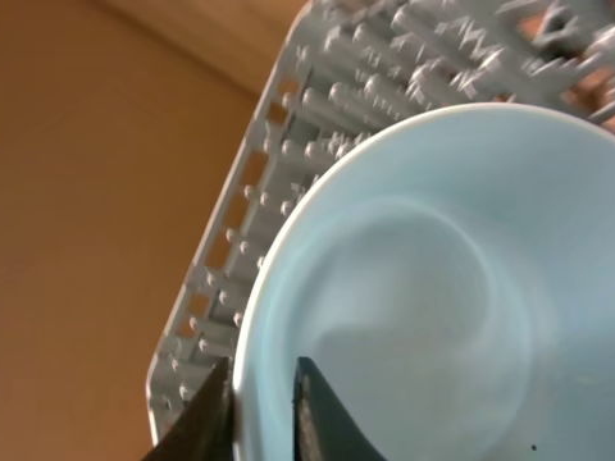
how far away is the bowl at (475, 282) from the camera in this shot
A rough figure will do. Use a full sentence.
Along the camera's viewing axis, the bowl at (475, 282) is 15 centimeters out.
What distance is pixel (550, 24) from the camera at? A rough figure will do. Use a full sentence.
The camera sees pixel (550, 24) at a depth of 28 centimeters.
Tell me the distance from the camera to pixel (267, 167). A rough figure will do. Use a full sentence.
Measured from the camera, pixel (267, 167) is 50 centimeters away.
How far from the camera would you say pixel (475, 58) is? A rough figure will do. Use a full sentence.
In this image, the depth of pixel (475, 58) is roughly 32 centimeters.
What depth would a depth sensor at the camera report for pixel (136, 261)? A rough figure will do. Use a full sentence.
The camera is separated from pixel (136, 261) by 63 centimeters.
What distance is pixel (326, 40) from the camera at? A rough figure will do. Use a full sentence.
The z-distance from the camera to pixel (326, 40) is 47 centimeters.
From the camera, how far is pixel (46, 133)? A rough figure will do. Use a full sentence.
The picture puts pixel (46, 133) at a depth of 56 centimeters.
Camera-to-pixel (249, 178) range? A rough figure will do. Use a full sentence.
Pixel (249, 178) sits 50 centimeters from the camera.
